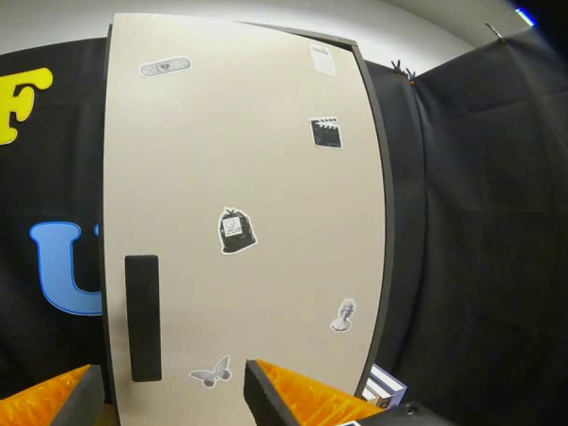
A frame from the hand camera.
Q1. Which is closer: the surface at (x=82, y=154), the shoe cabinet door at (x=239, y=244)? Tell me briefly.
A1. Closer: the shoe cabinet door at (x=239, y=244)

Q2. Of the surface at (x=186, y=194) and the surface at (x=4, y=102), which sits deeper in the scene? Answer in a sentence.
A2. The surface at (x=4, y=102) sits farther back.

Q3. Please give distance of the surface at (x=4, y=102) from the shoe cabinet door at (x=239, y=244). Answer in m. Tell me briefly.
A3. About 0.923 meters, straight-line.

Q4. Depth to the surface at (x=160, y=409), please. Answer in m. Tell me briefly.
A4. 0.245 meters from the camera.

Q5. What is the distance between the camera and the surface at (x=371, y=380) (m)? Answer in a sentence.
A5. I'd say 0.563 meters.

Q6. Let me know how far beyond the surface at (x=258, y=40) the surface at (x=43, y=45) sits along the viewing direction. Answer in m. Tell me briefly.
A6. Something like 0.313 meters.

